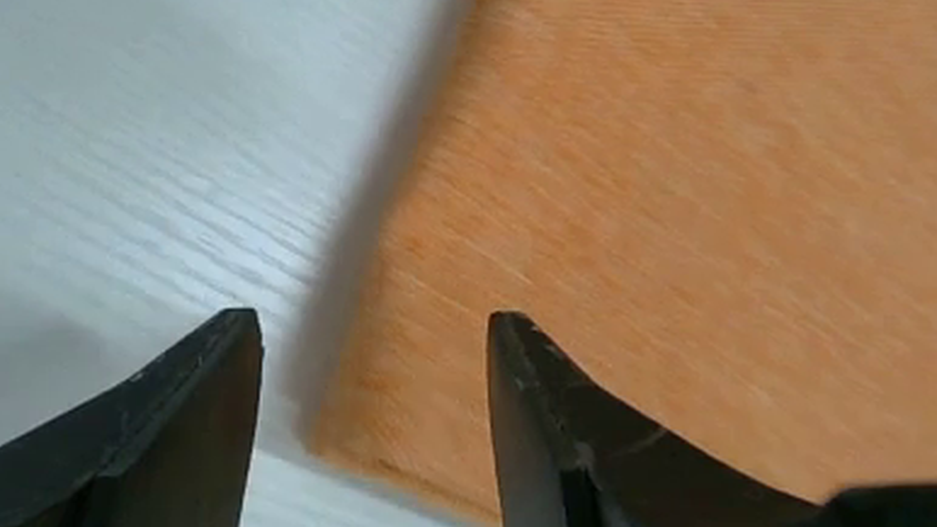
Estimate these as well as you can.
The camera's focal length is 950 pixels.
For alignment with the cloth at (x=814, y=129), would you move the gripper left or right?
Should be right.
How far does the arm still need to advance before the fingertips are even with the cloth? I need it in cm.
12.1 centimetres along the approach axis.
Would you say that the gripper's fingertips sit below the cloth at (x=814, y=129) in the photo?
Yes.
